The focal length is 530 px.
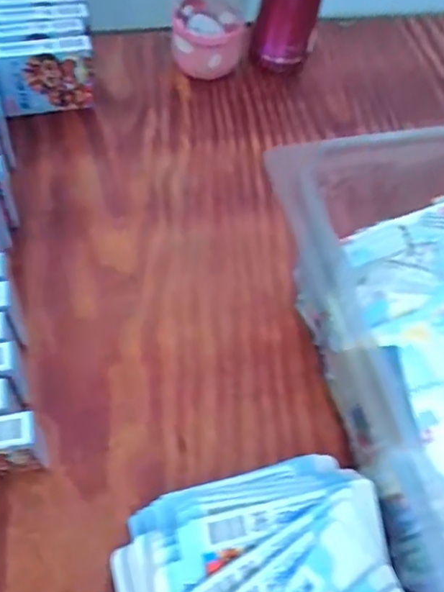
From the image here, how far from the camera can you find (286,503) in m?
0.324

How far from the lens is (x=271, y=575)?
300 mm

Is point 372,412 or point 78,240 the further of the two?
point 78,240

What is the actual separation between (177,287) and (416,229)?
0.195 metres

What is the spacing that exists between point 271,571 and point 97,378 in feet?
0.623

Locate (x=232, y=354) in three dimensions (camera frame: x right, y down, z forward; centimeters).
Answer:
(0.8, 4.9, 43.2)

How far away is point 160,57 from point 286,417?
0.418 meters

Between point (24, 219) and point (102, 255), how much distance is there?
0.077 meters

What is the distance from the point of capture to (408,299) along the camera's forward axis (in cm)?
38.0

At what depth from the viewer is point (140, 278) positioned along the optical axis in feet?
1.481

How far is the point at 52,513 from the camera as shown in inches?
13.74

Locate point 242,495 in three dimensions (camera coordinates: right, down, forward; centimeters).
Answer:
(1.3, 12.6, 32.9)

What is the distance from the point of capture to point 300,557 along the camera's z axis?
0.305 metres

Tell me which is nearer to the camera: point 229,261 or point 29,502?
point 29,502

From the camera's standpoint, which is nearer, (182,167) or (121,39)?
(182,167)

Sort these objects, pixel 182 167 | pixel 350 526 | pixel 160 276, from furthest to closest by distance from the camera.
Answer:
pixel 182 167 → pixel 160 276 → pixel 350 526

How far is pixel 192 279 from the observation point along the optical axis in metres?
0.462

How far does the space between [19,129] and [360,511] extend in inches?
18.26

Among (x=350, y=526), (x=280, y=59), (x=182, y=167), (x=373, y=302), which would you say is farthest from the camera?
(x=280, y=59)

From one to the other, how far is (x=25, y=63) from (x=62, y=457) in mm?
365

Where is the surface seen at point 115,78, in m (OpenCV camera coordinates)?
(-0.113, -0.229, 0.559)

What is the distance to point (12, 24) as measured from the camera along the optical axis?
51.0 cm

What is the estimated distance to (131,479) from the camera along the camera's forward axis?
36.4cm
